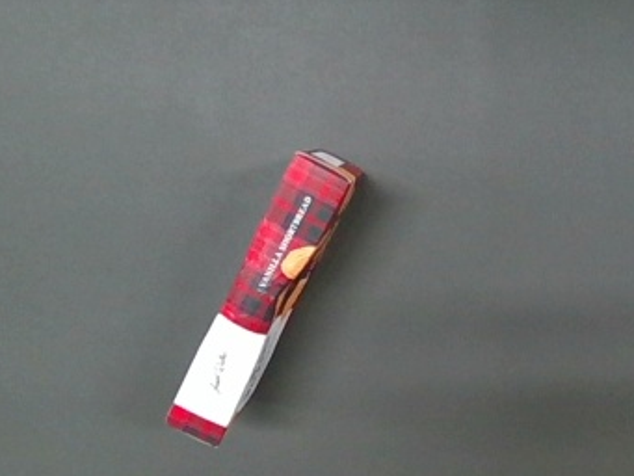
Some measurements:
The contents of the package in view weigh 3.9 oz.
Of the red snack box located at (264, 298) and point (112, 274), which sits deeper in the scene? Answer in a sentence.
For the red snack box located at (264, 298) versus point (112, 274), the deeper object is point (112, 274).
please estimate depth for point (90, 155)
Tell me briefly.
The scene depth at point (90, 155) is 57.8 cm.
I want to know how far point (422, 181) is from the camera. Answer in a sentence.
Relative to the camera, point (422, 181) sits at a depth of 55.2 cm.
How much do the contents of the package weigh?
3.9 oz
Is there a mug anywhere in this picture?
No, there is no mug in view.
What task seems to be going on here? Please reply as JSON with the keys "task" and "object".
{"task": "possibly getting ready to pick up the item", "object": "vanilla shortbread box"}
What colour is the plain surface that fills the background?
The background surface is grey.
